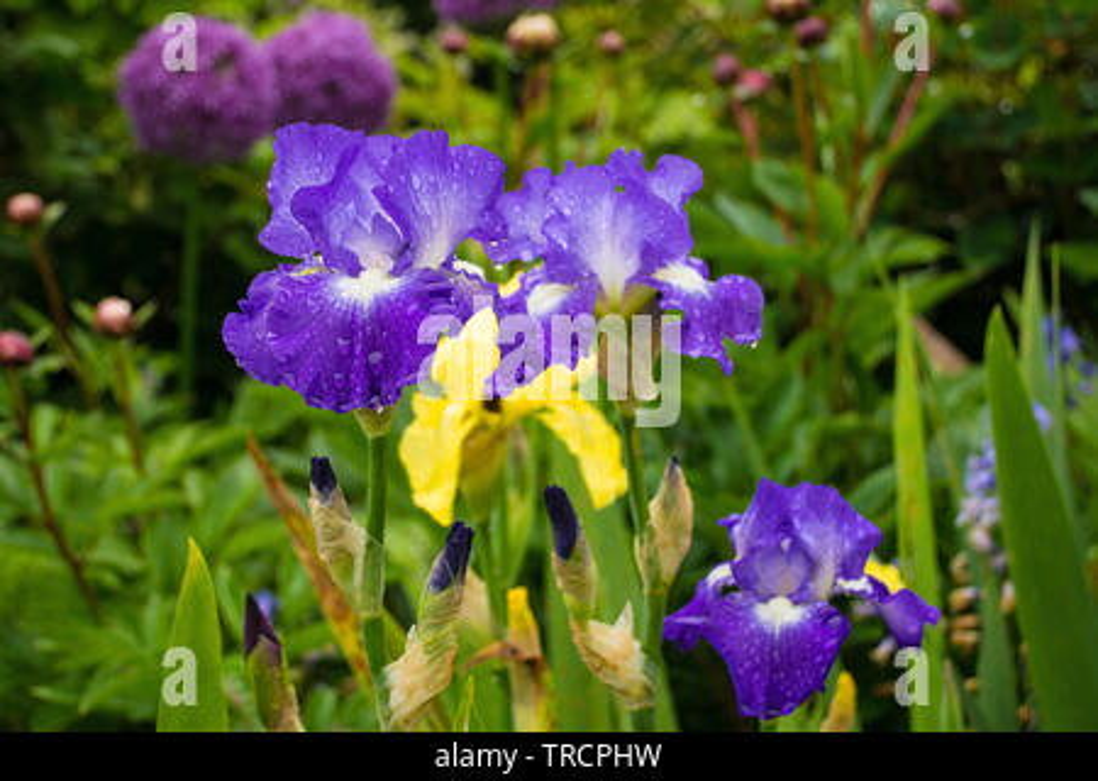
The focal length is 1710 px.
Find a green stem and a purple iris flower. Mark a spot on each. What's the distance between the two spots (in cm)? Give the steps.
Green stem: at (650, 589), depth ~ 64.9 cm
Purple iris flower: at (362, 262), depth ~ 59.5 cm
Difference in the image plane ~ 15.8 cm
Depth difference = 64.9 - 59.5 = 5.4 cm
Straight-line distance = sqrt(difference in the image plane**2 + depth difference**2) = sqrt(15.8**2 + 5.4**2) = 16.7 cm
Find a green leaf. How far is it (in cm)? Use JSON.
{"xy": [918, 513], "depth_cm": 80.7}
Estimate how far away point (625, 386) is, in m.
0.632
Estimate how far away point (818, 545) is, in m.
0.671
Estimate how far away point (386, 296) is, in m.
0.578
